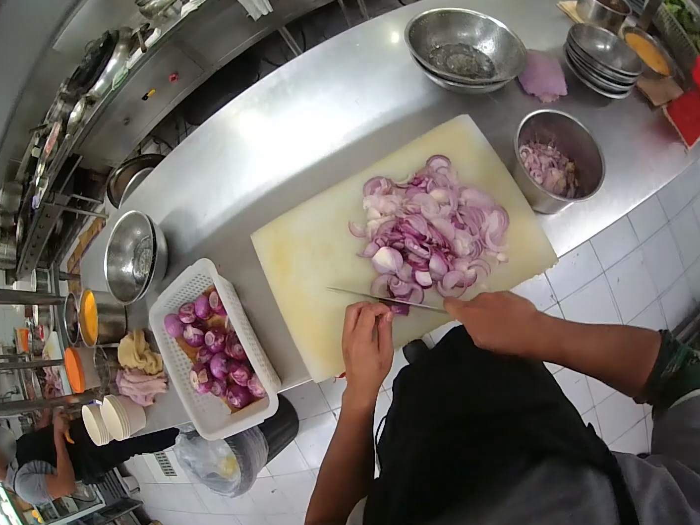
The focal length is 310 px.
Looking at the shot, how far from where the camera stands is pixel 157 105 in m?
1.379

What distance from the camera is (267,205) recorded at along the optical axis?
0.627 metres

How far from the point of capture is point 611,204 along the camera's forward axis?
1.373 feet

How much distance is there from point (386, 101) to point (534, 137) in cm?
30.4

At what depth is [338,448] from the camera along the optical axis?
0.377m

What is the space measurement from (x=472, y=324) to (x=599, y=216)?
350 millimetres

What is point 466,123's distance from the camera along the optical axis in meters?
0.475

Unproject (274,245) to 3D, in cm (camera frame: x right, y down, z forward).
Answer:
(-13.9, -3.2, 55.0)

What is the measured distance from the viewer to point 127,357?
0.664 metres

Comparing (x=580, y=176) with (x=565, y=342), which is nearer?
(x=565, y=342)

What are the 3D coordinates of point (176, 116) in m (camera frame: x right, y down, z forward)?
(-1.308, -1.087, 1.822)

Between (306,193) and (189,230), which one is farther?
(189,230)

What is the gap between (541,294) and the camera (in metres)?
1.232

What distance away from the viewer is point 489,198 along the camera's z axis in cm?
44.3

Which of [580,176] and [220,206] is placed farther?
[220,206]

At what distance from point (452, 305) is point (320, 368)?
0.256m

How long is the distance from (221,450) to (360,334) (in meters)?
1.045

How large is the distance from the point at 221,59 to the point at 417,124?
4.785 ft

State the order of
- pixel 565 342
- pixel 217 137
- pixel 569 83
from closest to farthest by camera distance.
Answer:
pixel 565 342
pixel 569 83
pixel 217 137

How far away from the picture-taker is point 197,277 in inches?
22.22

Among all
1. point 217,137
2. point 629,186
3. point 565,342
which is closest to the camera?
point 565,342

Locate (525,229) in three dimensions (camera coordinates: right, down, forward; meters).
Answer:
(0.279, -0.055, 0.430)

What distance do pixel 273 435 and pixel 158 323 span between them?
36.49 inches
